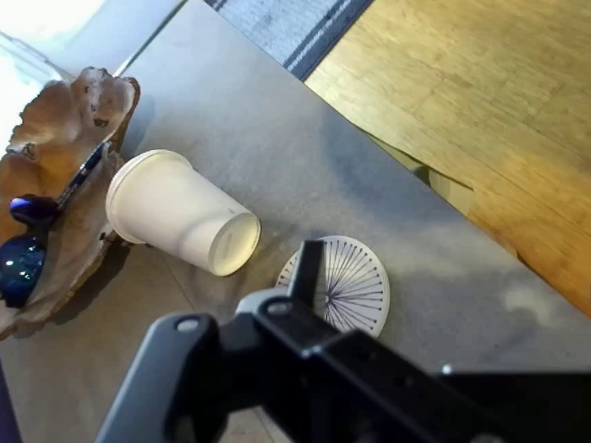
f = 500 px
Query: What's the actual width across the white coffee cup?
Result: Around 72 mm
Query: How far does the camera sit from the white coffee cup?
Result: Around 405 mm
Query: What would a ruler say the white coffee cup is, lengthwise?
Result: Around 131 mm
Query: Please report the distance between the lens and the white coaster.
Result: Around 379 mm
Query: Estimate depth: the brown wooden bowl.
Result: Around 610 mm
